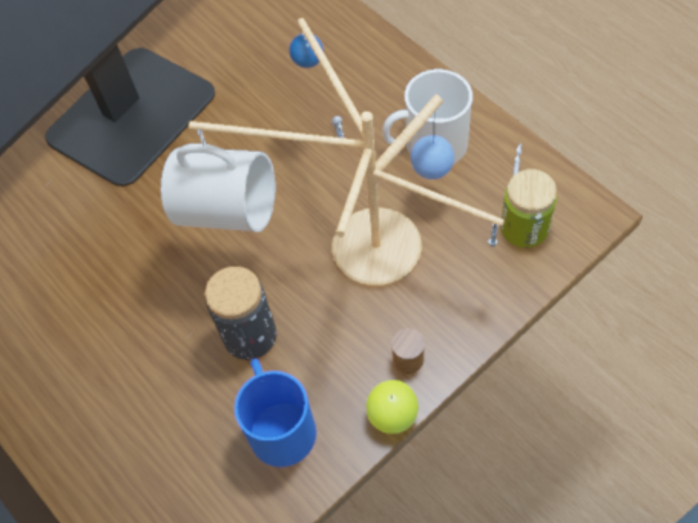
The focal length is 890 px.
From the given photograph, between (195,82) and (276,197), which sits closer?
(276,197)

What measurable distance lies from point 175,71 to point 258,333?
50.3cm

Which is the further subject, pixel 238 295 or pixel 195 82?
pixel 195 82

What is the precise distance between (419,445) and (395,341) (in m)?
0.943

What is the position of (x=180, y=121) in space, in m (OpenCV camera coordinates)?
(-0.248, -0.206, 1.327)

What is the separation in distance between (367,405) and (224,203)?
0.292 m

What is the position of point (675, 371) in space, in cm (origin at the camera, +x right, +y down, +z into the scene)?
(75.6, 25.6, 201.3)

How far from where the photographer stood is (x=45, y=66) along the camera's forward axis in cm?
114.6

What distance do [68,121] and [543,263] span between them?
72.6 cm

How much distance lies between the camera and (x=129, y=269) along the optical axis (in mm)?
1220

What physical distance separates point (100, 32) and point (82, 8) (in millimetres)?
54

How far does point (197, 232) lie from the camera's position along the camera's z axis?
1242 millimetres

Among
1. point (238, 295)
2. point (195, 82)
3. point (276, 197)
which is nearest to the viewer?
point (238, 295)

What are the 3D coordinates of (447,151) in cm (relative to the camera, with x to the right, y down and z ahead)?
(12.5, -14.0, 112.4)

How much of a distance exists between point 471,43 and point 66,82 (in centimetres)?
158.1

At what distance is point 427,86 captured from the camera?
49.02 inches

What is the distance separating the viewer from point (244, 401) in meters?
1.031

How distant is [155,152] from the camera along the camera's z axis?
130.2 centimetres

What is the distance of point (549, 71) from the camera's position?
2.474 metres

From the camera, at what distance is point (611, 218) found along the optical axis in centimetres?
120.9

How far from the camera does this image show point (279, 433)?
3.563 ft

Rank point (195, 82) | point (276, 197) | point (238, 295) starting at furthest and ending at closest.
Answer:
point (195, 82)
point (276, 197)
point (238, 295)
